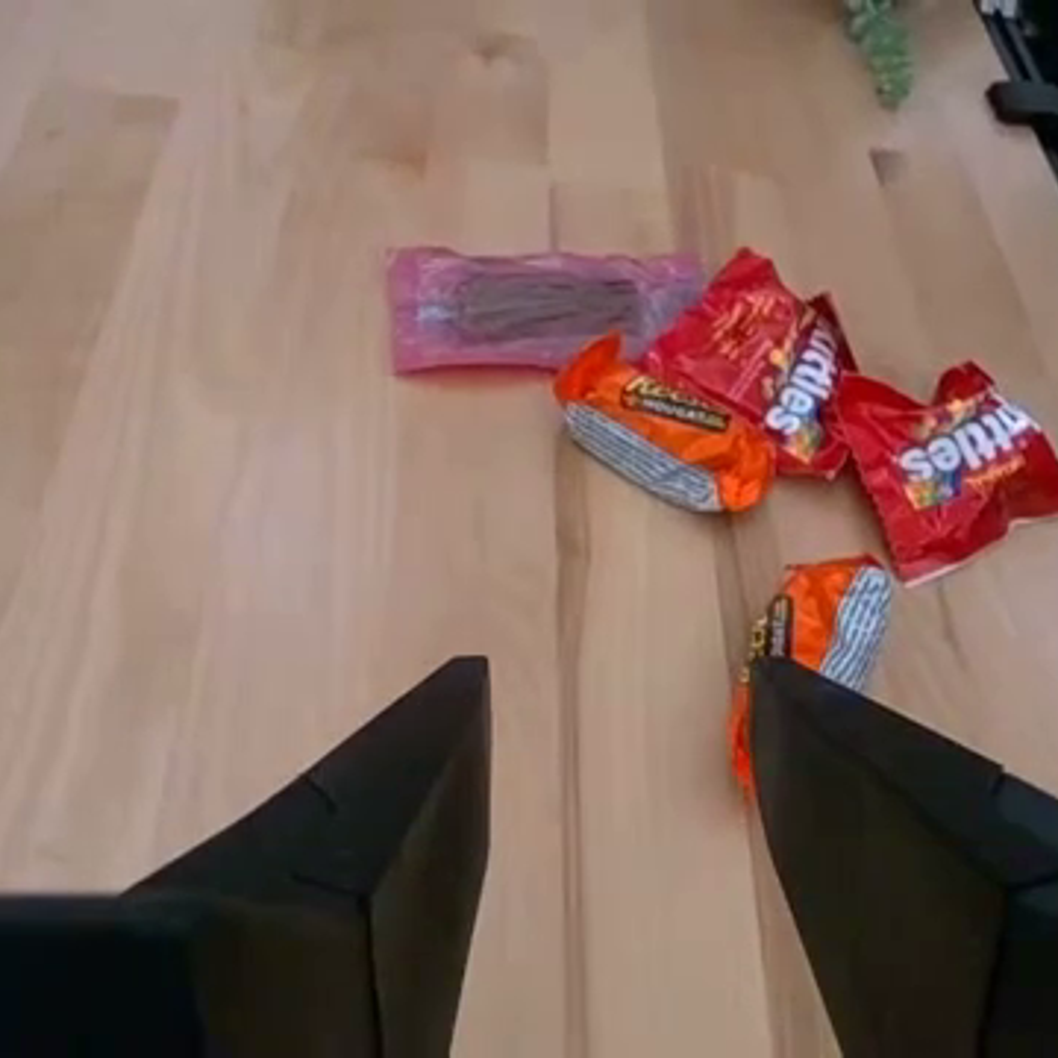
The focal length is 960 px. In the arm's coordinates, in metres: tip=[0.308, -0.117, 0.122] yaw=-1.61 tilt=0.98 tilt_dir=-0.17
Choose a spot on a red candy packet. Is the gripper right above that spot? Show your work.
Red candy packet: at (965, 474)
Spot straight below the gripper: (486, 950)
Error right in the picture ≈ 0.142 m
Error up in the picture ≈ 0.140 m
Picture right, in the arm's axes = (cos(yaw), sin(yaw)) = (cos(-1.61), sin(-1.61)) = (-0.039, -0.999)
Picture up, in the arm's axes = (-sin(yaw), cos(yaw)) = (0.999, -0.039)
Move = error right × picture right + error up × picture up = 0.142 × (-0.039, -0.999) + 0.140 × (0.999, -0.039) = (0.134, -0.147) m
Target = tip + move = (0.308, -0.117) + (0.134, -0.147) = (0.442, -0.264) m
Distance to move = √(0.134² + (-0.147)²) = 0.199 m
Lined up (within 0.02 m)? 0.199 ≥ 0.02, so no
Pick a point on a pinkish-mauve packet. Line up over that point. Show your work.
Pinkish-mauve packet: at (489, 310)
Spot straight below the gripper: (486, 950)
Error right in the picture ≈ -0.008 m
Error up in the picture ≈ 0.199 m
Picture right, in the arm's axes = (cos(yaw), sin(yaw)) = (cos(-1.61), sin(-1.61)) = (-0.039, -0.999)
Picture up, in the arm's axes = (-sin(yaw), cos(yaw)) = (0.999, -0.039)
Move = error right × picture right + error up × picture up = -0.008 × (-0.039, -0.999) + 0.199 × (0.999, -0.039) = (0.199, 0.000) m
Target = tip + move = (0.308, -0.117) + (0.199, 0.000) = (0.507, -0.117) m
Distance to move = √(0.199² + 0.000²) = 0.199 m
Lined up already (within 0.02 m)? 0.199 ≥ 0.02, so no
